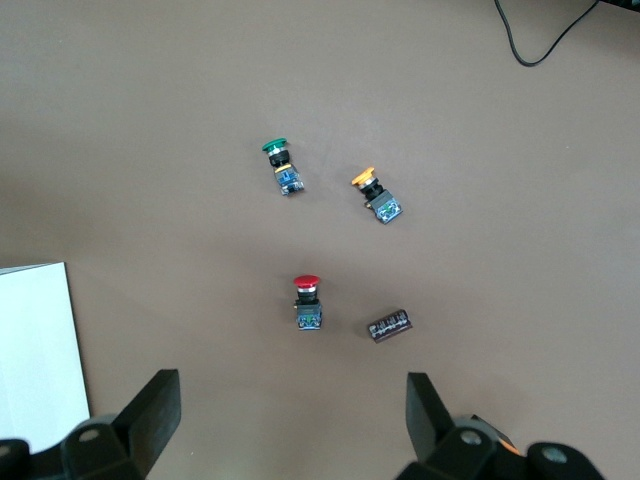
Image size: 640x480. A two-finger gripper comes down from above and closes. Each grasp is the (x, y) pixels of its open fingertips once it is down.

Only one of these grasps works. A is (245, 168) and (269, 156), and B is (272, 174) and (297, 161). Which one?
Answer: B

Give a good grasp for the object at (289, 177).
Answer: [[269, 173], [299, 162]]

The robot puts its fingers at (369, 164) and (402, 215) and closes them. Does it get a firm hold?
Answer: Yes

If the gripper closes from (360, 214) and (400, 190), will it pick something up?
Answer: Yes

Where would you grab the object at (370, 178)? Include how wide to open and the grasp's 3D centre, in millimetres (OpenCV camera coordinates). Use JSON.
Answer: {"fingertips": [[360, 208], [391, 185]], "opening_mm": 58, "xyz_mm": [79, -66, 575]}

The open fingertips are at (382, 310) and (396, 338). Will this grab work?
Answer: Yes

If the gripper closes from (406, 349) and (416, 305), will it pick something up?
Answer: No

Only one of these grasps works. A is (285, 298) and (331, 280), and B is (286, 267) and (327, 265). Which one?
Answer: A

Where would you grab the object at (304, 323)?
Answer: [[290, 301], [327, 300]]

